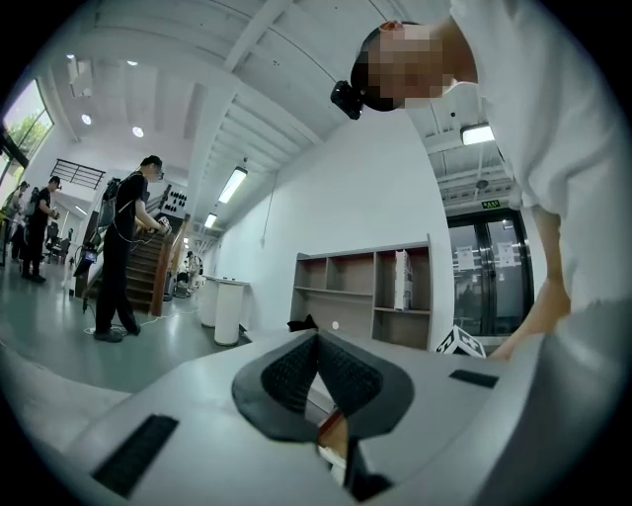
1. Range to the spot at pixel (297, 171)?
A. 2.61 m B. 1.78 m
B
2. Is it the case that the spot at pixel (435, 181) lies farther from the camera than the spot at pixel (286, 236)?
A. Yes B. No
B
3. Camera-wise, the spot at pixel (422, 286) or the spot at pixel (330, 199), which is closer?
A. the spot at pixel (422, 286) B. the spot at pixel (330, 199)
A
4. Who's farther from the camera here, the spot at pixel (358, 214) or the spot at pixel (289, 147)?
A. the spot at pixel (289, 147) B. the spot at pixel (358, 214)
A
5. Between the spot at pixel (286, 236) and the spot at pixel (358, 214), what's the distance?
A. 0.11 m B. 0.22 m C. 0.86 m D. 0.44 m
C
6. how far is it the spot at pixel (435, 181) to the spot at pixel (297, 171)
A. 0.88 m B. 1.59 m C. 2.88 m
B
